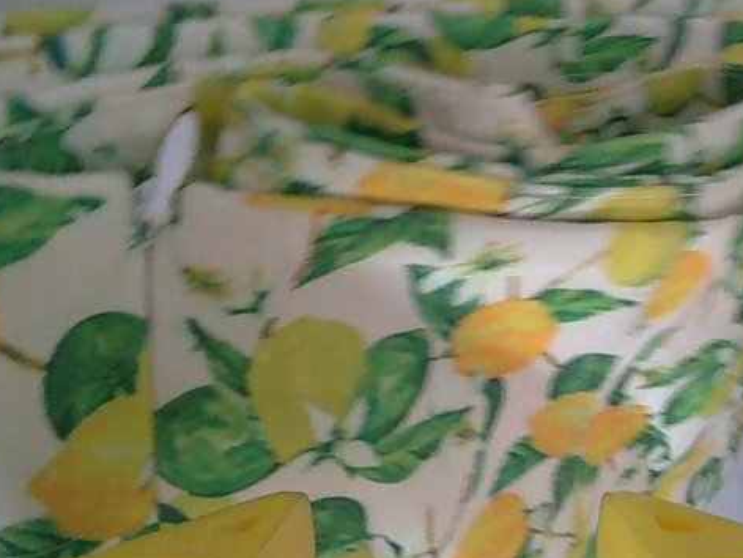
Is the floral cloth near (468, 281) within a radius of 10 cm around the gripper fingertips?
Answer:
yes
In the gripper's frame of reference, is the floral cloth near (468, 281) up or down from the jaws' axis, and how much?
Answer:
up by 2.3 cm
